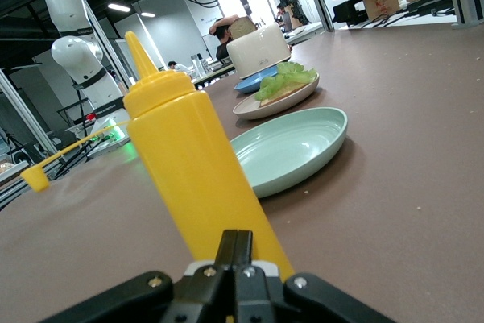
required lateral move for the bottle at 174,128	left
